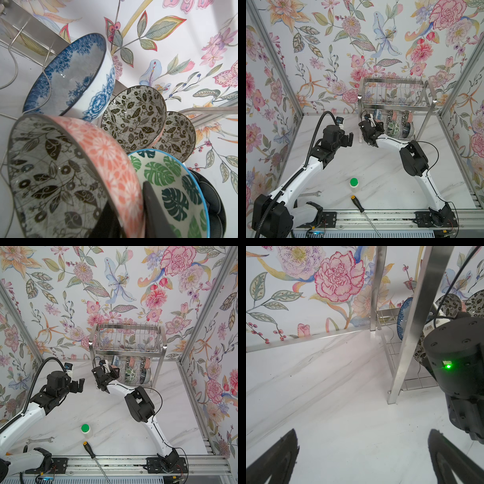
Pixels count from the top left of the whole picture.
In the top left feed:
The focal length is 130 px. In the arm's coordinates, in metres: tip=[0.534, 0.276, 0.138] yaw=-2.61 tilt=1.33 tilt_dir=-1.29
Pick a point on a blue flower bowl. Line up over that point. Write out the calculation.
Blue flower bowl: at (73, 78)
Where the gripper would land: (88, 201)
Offset right in the picture ≈ -0.052 m
Offset up in the picture ≈ 0.140 m
Picture right, in the arm's axes = (cos(yaw), sin(yaw)) = (cos(-2.61), sin(-2.61)) = (-0.862, -0.507)
Picture up, in the arm's axes = (-sin(yaw), cos(yaw)) = (0.507, -0.862)
Move = offset right × picture right + offset up × picture up = -0.052 × (-0.862, -0.507) + 0.140 × (0.507, -0.862) = (0.116, -0.094) m
Goal = tip + move = (0.534, 0.276) + (0.116, -0.094) = (0.650, 0.182) m
Distance to move = √(0.116² + (-0.094)²) = 0.149 m
Lined up already (within 0.02 m)? 0.149 ≥ 0.02, so no
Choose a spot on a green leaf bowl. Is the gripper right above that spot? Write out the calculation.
Green leaf bowl: at (168, 191)
Where the gripper would land: (88, 201)
Offset right in the picture ≈ 0.113 m
Offset up in the picture ≈ 0.024 m
Picture right, in the arm's axes = (cos(yaw), sin(yaw)) = (cos(-2.61), sin(-2.61)) = (-0.862, -0.507)
Picture up, in the arm's axes = (-sin(yaw), cos(yaw)) = (0.507, -0.862)
Move = offset right × picture right + offset up × picture up = 0.113 × (-0.862, -0.507) + 0.024 × (0.507, -0.862) = (-0.085, -0.078) m
Goal = tip + move = (0.534, 0.276) + (-0.085, -0.078) = (0.449, 0.198) m
Distance to move = √((-0.085)² + (-0.078)²) = 0.115 m
Lined up (within 0.02 m)? 0.115 ≥ 0.02, so no
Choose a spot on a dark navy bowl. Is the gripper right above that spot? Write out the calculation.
Dark navy bowl: at (211, 201)
Where the gripper would land: (88, 201)
Offset right in the picture ≈ 0.214 m
Offset up in the picture ≈ 0.023 m
Picture right, in the arm's axes = (cos(yaw), sin(yaw)) = (cos(-2.61), sin(-2.61)) = (-0.862, -0.507)
Picture up, in the arm's axes = (-sin(yaw), cos(yaw)) = (0.507, -0.862)
Move = offset right × picture right + offset up × picture up = 0.214 × (-0.862, -0.507) + 0.023 × (0.507, -0.862) = (-0.173, -0.128) m
Goal = tip + move = (0.534, 0.276) + (-0.173, -0.128) = (0.361, 0.148) m
Distance to move = √((-0.173)² + (-0.128)²) = 0.215 m
Lined up (within 0.02 m)? 0.215 ≥ 0.02, so no
